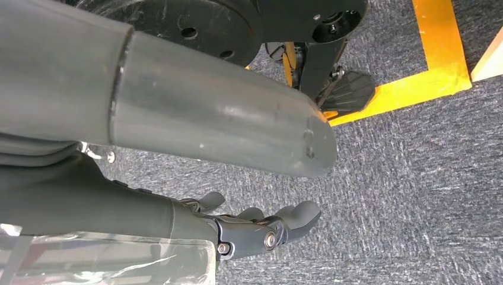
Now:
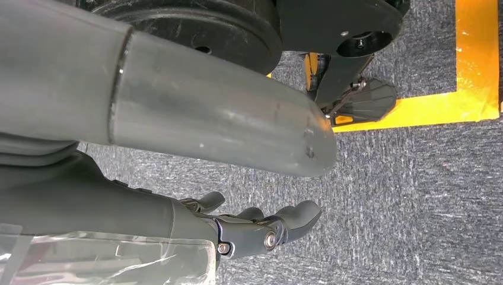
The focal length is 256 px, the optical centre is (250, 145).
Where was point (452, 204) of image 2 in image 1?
[447, 177]
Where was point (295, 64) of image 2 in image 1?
[273, 70]
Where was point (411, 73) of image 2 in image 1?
[384, 60]
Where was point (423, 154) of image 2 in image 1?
[410, 134]
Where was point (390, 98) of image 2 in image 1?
[368, 87]
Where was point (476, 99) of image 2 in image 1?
[448, 74]
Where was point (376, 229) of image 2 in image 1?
[380, 216]
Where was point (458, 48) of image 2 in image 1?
[422, 31]
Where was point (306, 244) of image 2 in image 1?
[315, 245]
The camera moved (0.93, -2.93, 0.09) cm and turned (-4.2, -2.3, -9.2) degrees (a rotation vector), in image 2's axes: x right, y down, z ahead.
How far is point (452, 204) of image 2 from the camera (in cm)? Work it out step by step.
In image 1: (447, 177)
Lens distortion: small
With the camera's turn undone = (447, 177) rotated by (4.2, 2.3, 9.2) degrees = (455, 191)
Disparity in y = 191 - 204 = -13 px
Pixels from centre = 191 - 145 = 46 px
Depth = (focal length * move down - pixels from centre * move ahead) / disparity = (256 * (-2.93) - 46 * 0.09) / (-13) = (-750.08 - 4.14) / (-13) = -754.22 / (-13) = 58.0 cm
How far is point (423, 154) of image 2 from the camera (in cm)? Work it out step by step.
In image 1: (410, 134)
Lens distortion: small
With the camera's turn undone = (410, 134) rotated by (4.2, 2.3, 9.2) degrees = (426, 142)
Disparity in y = 142 - 154 = -12 px
Pixels from centre = 142 - 145 = -3 px
Depth = (focal length * move down - pixels from centre * move ahead) / disparity = (256 * (-2.93) - (-3) * 0.09) / (-12) = (-750.08 - (-0.27)) / (-12) = -749.81 / (-12) = 62.5 cm
